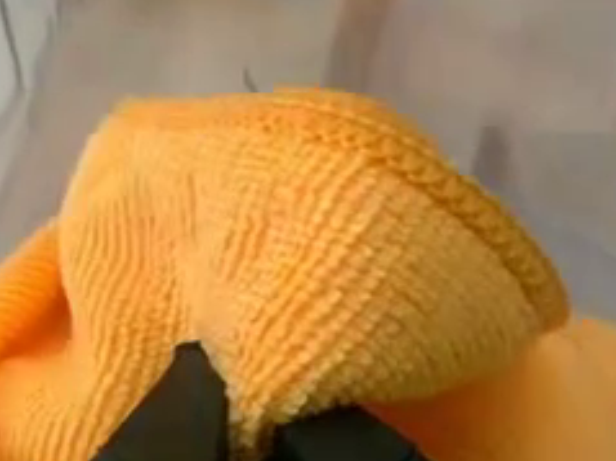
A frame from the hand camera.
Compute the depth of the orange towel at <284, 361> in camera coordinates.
8.7 cm
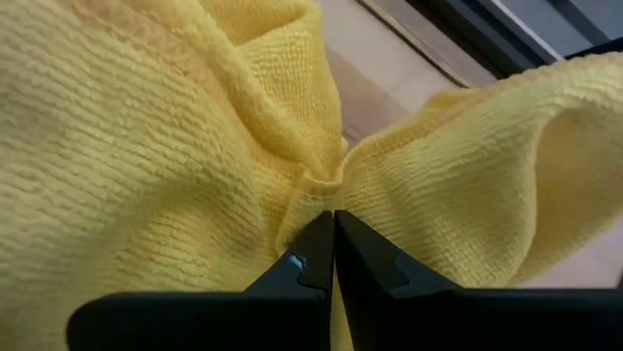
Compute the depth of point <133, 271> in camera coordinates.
8.9 cm
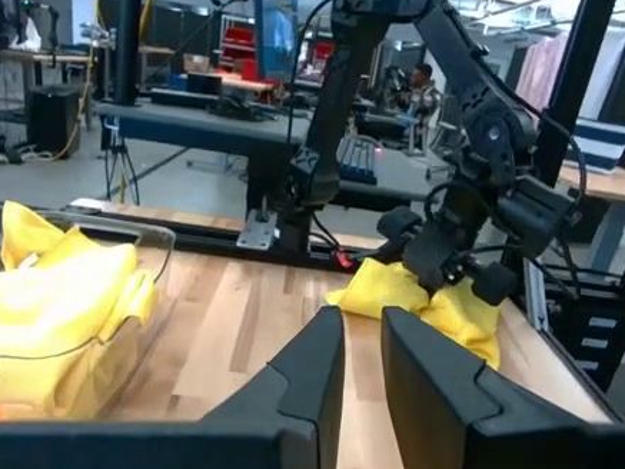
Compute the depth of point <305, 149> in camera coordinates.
68.3 cm
